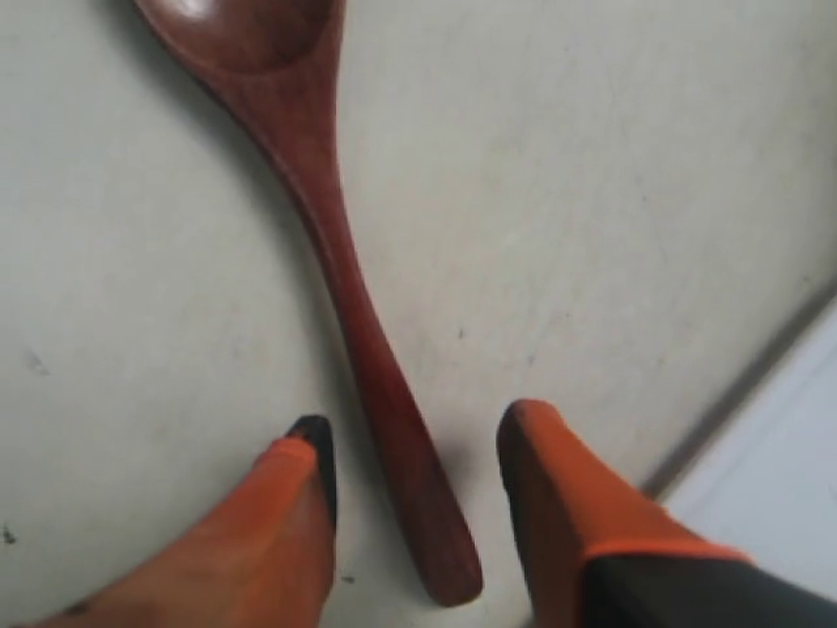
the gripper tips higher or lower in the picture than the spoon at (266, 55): lower
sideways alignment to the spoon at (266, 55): left by 2.9 cm
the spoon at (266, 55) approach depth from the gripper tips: 2.5 cm
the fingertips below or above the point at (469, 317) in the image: below
